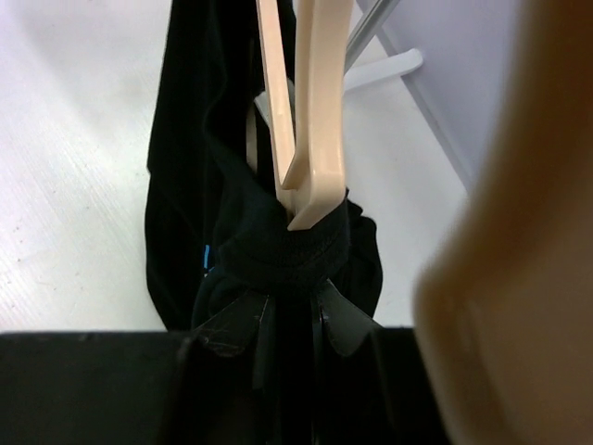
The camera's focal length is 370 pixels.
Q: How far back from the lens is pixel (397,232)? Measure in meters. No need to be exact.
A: I'd estimate 0.55 meters.
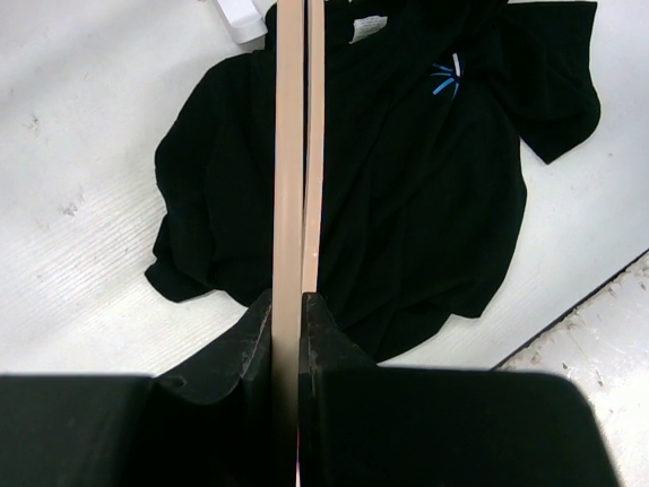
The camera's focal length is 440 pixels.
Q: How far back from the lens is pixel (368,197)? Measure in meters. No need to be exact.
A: I'd estimate 0.35 meters.
